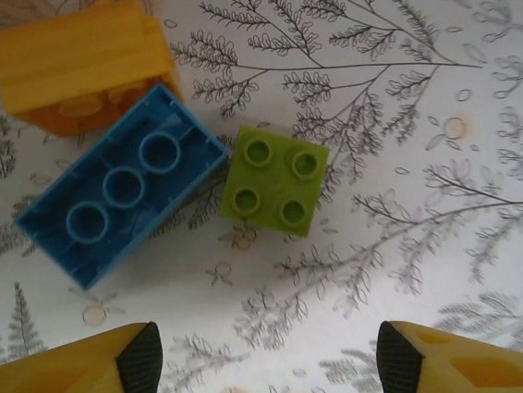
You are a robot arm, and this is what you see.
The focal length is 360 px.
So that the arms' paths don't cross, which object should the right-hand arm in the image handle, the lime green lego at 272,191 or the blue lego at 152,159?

the lime green lego

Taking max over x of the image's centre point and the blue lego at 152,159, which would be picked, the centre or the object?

the centre

